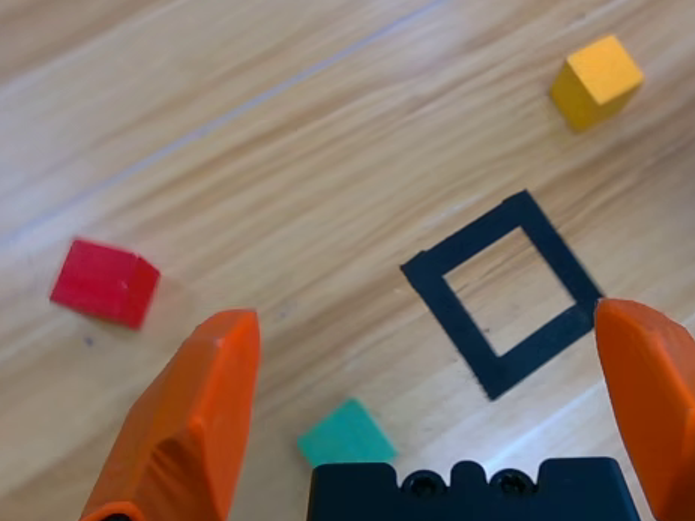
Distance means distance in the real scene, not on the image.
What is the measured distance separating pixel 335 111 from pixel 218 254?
0.127 meters

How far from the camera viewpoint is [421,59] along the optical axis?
1.401ft

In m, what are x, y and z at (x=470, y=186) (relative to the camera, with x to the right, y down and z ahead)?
(0.083, -0.050, 0.397)

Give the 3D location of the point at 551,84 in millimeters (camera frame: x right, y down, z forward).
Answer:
(146, -125, 417)

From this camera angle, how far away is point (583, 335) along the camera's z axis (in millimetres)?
365

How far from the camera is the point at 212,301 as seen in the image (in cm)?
38.2

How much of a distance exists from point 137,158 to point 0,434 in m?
0.192

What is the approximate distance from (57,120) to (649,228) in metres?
0.409

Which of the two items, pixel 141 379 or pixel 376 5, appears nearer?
pixel 141 379

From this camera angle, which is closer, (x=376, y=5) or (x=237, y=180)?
(x=237, y=180)

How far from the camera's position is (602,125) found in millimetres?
407

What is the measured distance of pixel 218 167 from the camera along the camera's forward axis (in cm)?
40.9

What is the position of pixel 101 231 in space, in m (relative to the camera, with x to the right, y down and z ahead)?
(-0.160, -0.018, 0.398)

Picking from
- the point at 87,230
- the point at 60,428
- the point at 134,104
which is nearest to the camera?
the point at 60,428

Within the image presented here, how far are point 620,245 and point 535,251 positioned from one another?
0.058 metres

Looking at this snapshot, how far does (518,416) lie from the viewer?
0.352m

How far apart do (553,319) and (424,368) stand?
0.089 metres

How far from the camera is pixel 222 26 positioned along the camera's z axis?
0.441 metres

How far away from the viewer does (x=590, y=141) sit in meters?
0.404

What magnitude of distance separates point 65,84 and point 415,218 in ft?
0.858

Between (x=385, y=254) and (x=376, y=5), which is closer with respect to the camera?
(x=385, y=254)

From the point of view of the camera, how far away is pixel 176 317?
1.244 feet

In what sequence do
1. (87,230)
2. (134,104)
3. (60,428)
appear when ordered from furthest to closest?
(134,104), (87,230), (60,428)
